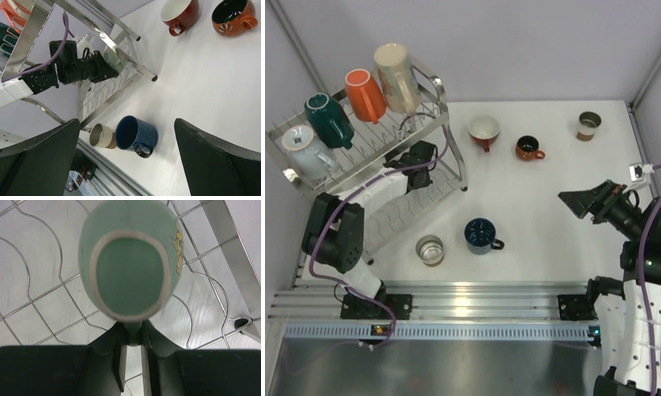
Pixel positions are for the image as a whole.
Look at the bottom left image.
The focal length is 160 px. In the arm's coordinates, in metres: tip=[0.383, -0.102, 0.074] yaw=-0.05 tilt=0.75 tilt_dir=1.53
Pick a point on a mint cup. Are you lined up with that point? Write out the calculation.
Mint cup: at (129, 265)
Where the gripper would land if lowered straight down: (133, 318)
Gap right in the image ≈ 0.000 m
Gap up in the image ≈ 0.043 m
Image right, in the arm's axes = (cos(yaw), sin(yaw)) = (cos(-0.05), sin(-0.05)) = (0.999, -0.050)
Image up, in the arm's axes = (-sin(yaw), cos(yaw)) = (0.050, 0.999)
Move = gap right · image right + gap up · image up = 0.000 · (0.999, -0.050) + 0.043 · (0.050, 0.999) = (0.002, 0.043) m
New position = tip + move = (0.383, -0.102) + (0.002, 0.043) = (0.385, -0.059) m
Length of the move = √(0.002² + 0.043²) = 0.043 m
Lined up (within 0.02 m)? 0.043 ≥ 0.02, so no
